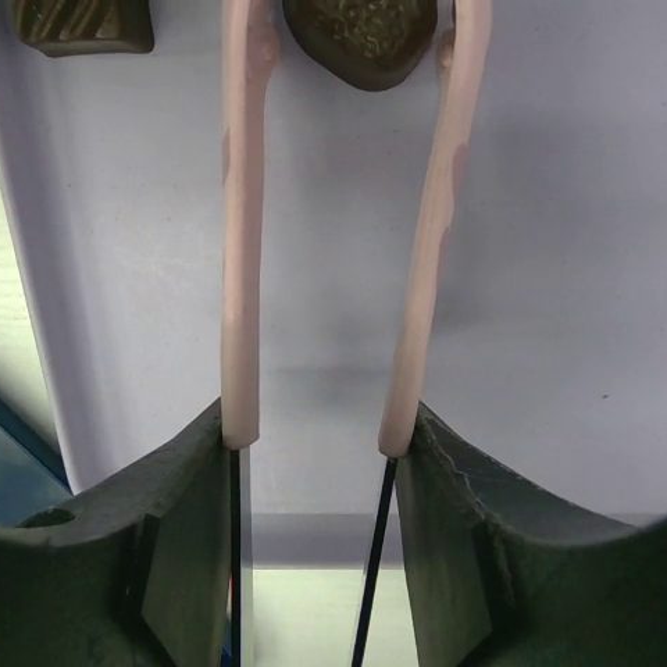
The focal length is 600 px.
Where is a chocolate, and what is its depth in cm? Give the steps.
Pixel: (63, 27)
Edges: (15, 28), (152, 28)
Size in the image = 152 − 15 = 137 px
Real size ≈ 2.8 cm
Distance from the camera = focal length × real size / size in the image = 600 × 2.8 / 137 = 12.3 cm
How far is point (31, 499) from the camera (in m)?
0.19
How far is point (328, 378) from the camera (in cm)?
17.0
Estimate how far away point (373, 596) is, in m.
0.20
